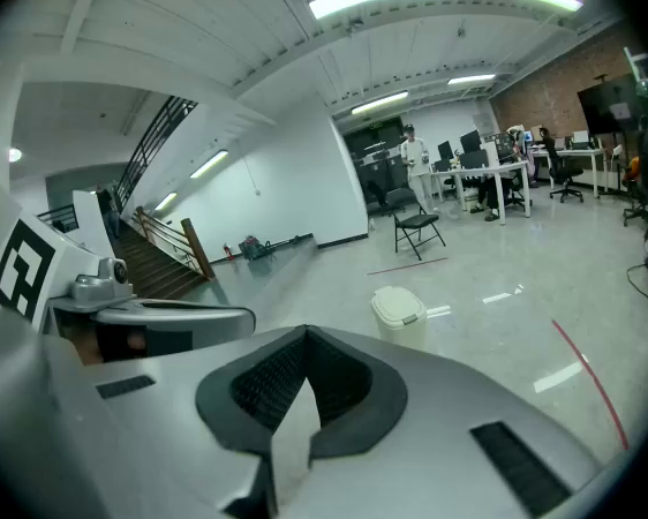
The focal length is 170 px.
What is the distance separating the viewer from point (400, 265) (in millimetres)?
1849

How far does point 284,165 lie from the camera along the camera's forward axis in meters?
3.000

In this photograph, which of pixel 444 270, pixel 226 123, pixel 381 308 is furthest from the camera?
pixel 226 123

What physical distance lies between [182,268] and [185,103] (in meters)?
3.139

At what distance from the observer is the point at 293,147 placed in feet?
9.271

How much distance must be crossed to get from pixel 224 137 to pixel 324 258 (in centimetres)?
308.4

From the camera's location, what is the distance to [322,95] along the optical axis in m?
2.403

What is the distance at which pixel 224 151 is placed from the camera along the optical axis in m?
2.548

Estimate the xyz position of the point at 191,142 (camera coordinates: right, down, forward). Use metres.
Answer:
(-2.324, -2.053, 2.183)

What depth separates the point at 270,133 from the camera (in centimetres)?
279.1

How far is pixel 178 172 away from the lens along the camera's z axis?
2.916 m

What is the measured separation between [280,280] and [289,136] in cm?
264.8

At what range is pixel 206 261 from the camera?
2885mm

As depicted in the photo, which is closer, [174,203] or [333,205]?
[333,205]

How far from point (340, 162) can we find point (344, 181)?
354 mm

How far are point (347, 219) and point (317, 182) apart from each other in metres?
0.880

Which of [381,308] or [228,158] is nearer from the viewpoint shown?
[381,308]

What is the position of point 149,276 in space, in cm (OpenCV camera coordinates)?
(-321.6, 38.6, 235.0)

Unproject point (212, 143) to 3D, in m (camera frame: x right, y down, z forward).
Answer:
(-2.174, -2.267, 2.593)

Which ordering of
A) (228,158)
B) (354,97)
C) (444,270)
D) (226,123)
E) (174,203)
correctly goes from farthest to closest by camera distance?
(174,203), (228,158), (354,97), (226,123), (444,270)

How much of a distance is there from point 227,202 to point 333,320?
3669mm

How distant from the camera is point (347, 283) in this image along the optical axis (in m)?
1.912

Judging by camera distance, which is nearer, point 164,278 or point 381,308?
point 381,308
